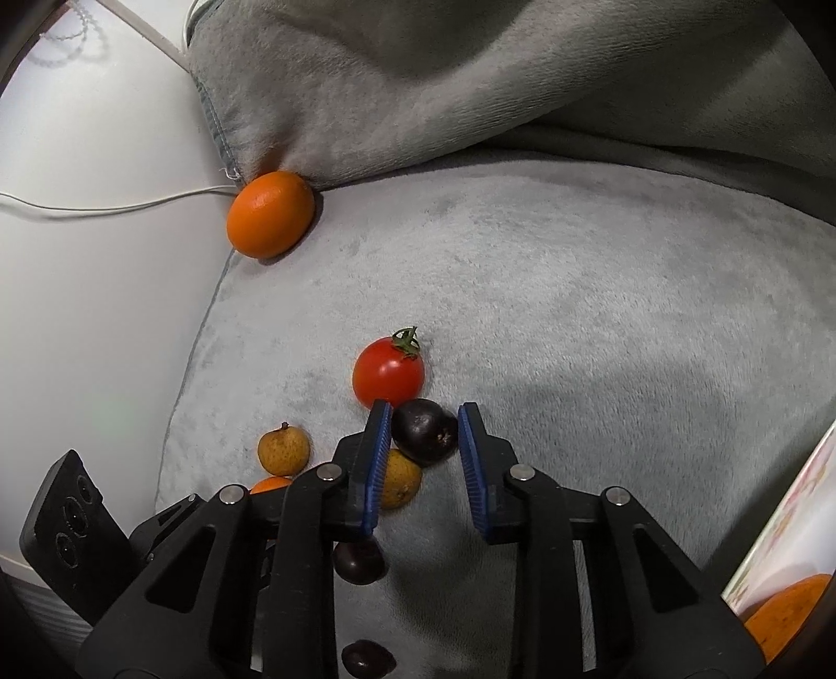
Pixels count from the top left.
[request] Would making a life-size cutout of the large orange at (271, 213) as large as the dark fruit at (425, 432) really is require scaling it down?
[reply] Yes
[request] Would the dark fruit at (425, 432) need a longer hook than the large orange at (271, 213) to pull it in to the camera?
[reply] No
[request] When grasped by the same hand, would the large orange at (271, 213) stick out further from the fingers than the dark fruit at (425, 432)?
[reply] Yes
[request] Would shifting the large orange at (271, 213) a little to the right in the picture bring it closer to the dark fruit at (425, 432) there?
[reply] Yes
